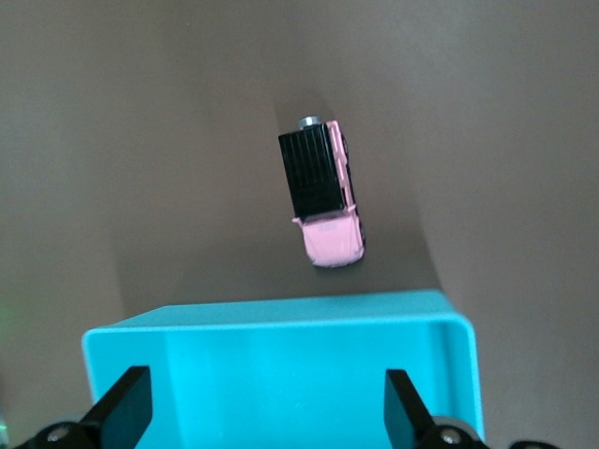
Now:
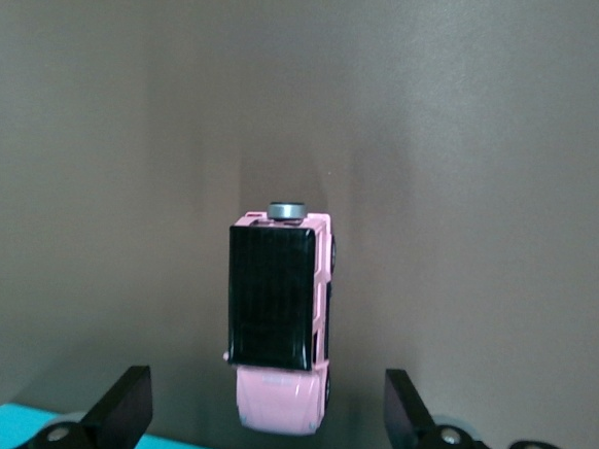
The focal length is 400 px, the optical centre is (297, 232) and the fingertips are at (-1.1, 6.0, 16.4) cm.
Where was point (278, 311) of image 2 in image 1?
[316, 177]
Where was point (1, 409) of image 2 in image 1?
[156, 310]
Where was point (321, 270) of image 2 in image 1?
[338, 151]
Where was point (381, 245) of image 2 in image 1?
[376, 135]
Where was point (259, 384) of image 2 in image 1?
[317, 232]
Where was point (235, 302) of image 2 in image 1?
[290, 178]
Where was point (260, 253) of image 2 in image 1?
[299, 145]
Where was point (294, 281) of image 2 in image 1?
[322, 156]
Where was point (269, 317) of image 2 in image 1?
[312, 182]
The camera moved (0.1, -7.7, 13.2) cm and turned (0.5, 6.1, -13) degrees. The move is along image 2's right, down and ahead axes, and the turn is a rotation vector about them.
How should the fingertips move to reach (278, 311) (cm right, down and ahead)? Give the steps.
Same point in image 1: (316, 177)
Lens distortion: small
Without the rotation = (316, 177) rotated by (-0.5, -6.1, 13) degrees = (285, 181)
Disparity in y = 181 - 311 = -130 px
Pixels from centre = 181 - 232 = -51 px
Depth = (focal length * move down - pixels from centre * move ahead) / disparity = (400 * (-7.7) - (-51) * 13.2) / (-130) = (-3080 - (-673.2)) / (-130) = -2406.8 / (-130) = 18.5 cm
Right of the camera = (x - centre x) * depth / focal length = (278 - 297) * 18.5 / 400 = -0.9 cm
Down from the camera = (y - centre y) * depth / focal length = (311 - 232) * 18.5 / 400 = 3.7 cm
Offset = (right, down, depth) - fingertips = (-0.9, 3.7, 18.5) - (-1.1, 6.0, 16.4) = (0.2, -2.3, 2.1) cm
Between the fingers? no
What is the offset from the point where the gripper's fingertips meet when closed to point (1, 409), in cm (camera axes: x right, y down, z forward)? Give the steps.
Same point in image 1: (156, 310)
Lens distortion: small
Without the rotation = (156, 310) rotated by (-0.5, -6.1, 13) degrees = (91, 277)
Disparity in y = 277 - 409 = -132 px
Pixels from centre = 277 - 232 = 45 px
Depth = (focal length * move down - pixels from centre * move ahead) / disparity = (400 * (-7.7) - 45 * 13.2) / (-132) = (-3080 - 594) / (-132) = -3674 / (-132) = 27.8 cm
Right of the camera ≈ -20.9 cm
Down from the camera ≈ 12.5 cm
Offset = (right, down, depth) - fingertips = (-20.9, 12.5, 27.8) - (-1.1, 6.0, 16.4) = (-19.8, 6.5, 11.4) cm
Between the fingers? no
